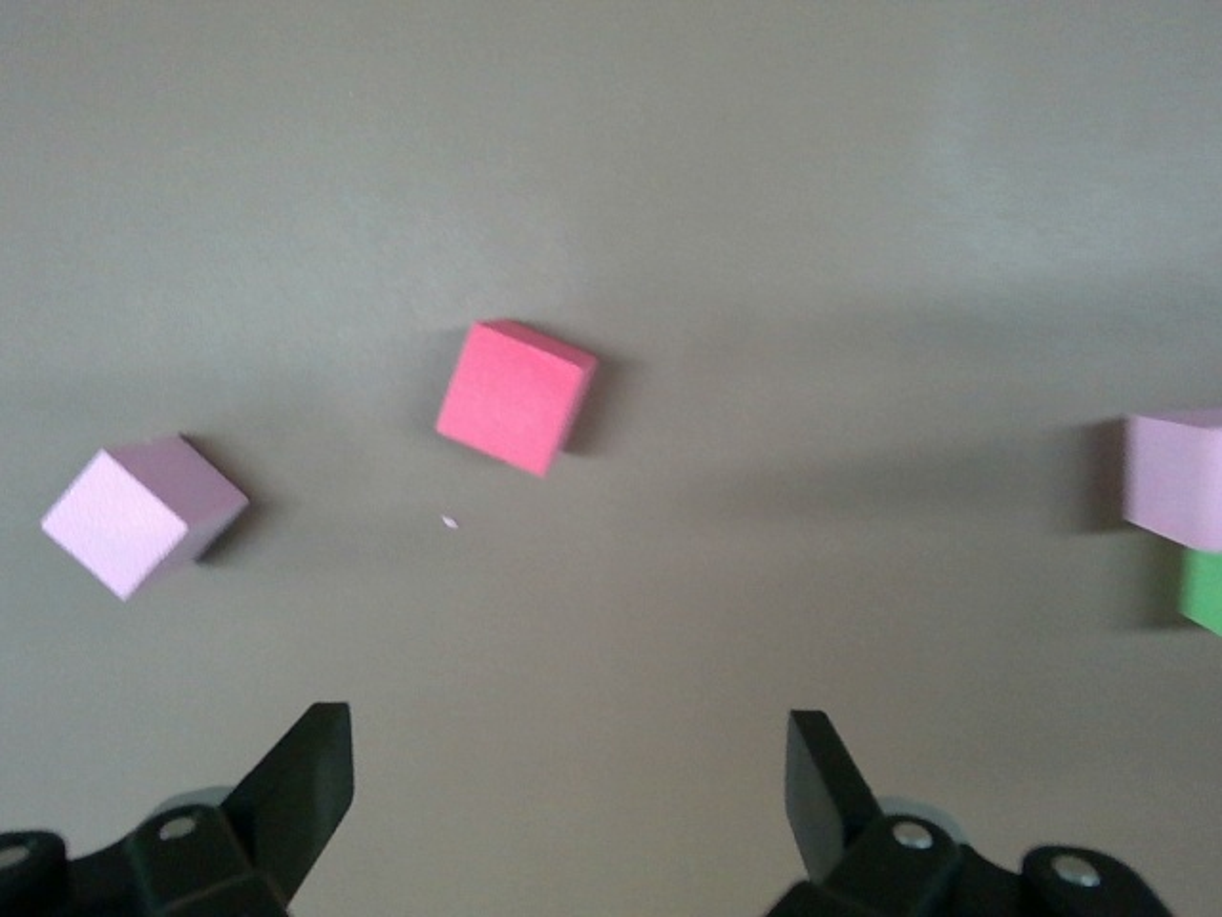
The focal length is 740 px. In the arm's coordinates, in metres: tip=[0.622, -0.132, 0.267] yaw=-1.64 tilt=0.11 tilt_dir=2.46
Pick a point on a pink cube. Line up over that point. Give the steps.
Pink cube: at (520, 383)
Where the gripper would land: (629, 487)
Offset right in the picture: about -0.051 m
Offset up in the picture: about 0.067 m
Picture right, in the arm's axes = (cos(yaw), sin(yaw)) = (cos(-1.64), sin(-1.64)) = (-0.069, -0.998)
Picture up, in the arm's axes = (-sin(yaw), cos(yaw)) = (0.998, -0.069)
Move = offset right * picture right + offset up * picture up = -0.051 * (-0.069, -0.998) + 0.067 * (0.998, -0.069) = (0.070, 0.046) m
Goal = tip + move = (0.622, -0.132) + (0.070, 0.046) = (0.692, -0.086) m
Distance to move = sqrt(0.070^2 + 0.046^2) = 0.084 m
Lined up already (within 0.02 m)? 0.084 >= 0.02, so no
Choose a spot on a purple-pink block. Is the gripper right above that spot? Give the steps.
Purple-pink block: at (146, 505)
Where the gripper would land: (629, 487)
Offset right in the picture: about -0.257 m
Offset up in the picture: about 0.004 m
Picture right, in the arm's axes = (cos(yaw), sin(yaw)) = (cos(-1.64), sin(-1.64)) = (-0.069, -0.998)
Picture up, in the arm's axes = (-sin(yaw), cos(yaw)) = (0.998, -0.069)
Move = offset right * picture right + offset up * picture up = -0.257 * (-0.069, -0.998) + 0.004 * (0.998, -0.069) = (0.022, 0.256) m
Goal = tip + move = (0.622, -0.132) + (0.022, 0.256) = (0.644, 0.124) m
Distance to move = sqrt(0.022^2 + 0.256^2) = 0.257 m
Lined up (within 0.02 m)? 0.257 >= 0.02, so no
